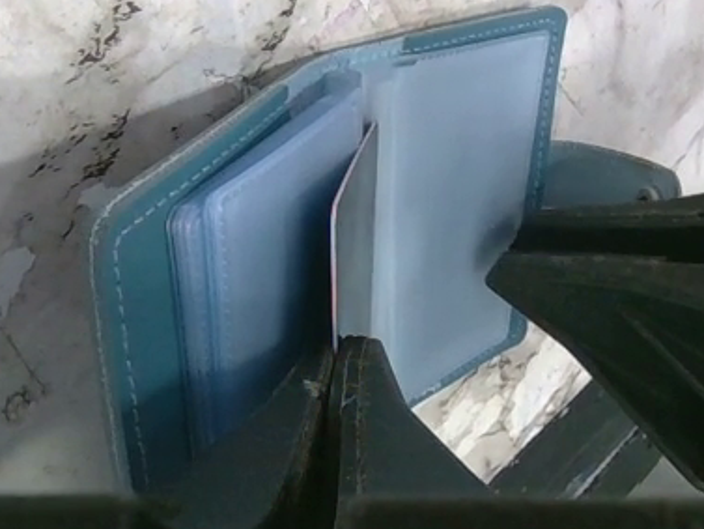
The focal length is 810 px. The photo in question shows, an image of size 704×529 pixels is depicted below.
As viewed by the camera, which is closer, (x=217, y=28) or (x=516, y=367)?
(x=217, y=28)

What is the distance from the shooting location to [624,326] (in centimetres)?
19.8

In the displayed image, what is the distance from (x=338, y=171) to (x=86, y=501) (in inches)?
4.70

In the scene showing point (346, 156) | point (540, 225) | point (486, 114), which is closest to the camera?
point (346, 156)

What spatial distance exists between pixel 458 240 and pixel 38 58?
0.12 m

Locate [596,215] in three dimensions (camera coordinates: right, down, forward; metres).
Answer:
(0.064, -0.013, 0.208)

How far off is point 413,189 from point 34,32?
94 mm

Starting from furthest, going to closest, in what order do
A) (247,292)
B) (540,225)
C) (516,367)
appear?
(516,367) > (540,225) > (247,292)

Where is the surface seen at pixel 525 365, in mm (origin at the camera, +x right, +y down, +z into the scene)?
(62, 36, 287)

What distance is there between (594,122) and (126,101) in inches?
6.73

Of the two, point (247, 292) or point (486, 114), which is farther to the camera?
point (486, 114)

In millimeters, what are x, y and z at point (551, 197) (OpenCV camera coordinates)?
(58, -20, 232)

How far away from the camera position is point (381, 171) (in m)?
0.18

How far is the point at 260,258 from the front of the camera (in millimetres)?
131

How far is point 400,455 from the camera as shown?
3.53 inches

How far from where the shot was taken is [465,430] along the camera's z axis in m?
0.27

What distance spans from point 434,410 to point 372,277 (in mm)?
80

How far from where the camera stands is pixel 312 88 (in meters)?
0.15

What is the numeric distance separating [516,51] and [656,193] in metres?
0.07

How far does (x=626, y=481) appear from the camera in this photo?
0.43 meters

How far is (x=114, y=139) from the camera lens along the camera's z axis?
0.14 m

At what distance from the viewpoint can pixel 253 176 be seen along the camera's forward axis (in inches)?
4.96

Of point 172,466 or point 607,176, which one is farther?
point 607,176
